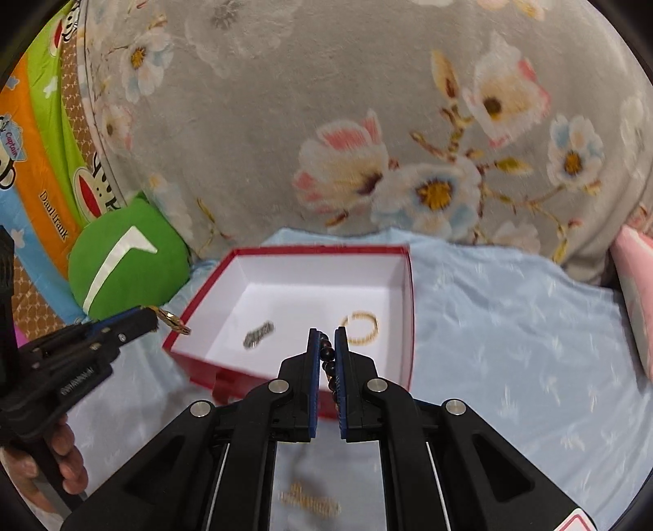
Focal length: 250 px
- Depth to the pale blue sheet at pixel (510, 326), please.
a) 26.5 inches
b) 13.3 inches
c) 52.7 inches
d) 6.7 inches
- b) 13.3 inches
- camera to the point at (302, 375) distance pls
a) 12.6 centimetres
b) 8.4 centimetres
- b) 8.4 centimetres
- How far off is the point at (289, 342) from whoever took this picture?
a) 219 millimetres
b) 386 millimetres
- b) 386 millimetres
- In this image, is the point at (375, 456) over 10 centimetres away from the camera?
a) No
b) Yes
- b) Yes
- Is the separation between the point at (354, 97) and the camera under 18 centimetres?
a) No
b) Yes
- a) No
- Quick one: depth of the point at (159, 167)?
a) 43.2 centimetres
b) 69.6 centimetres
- a) 43.2 centimetres
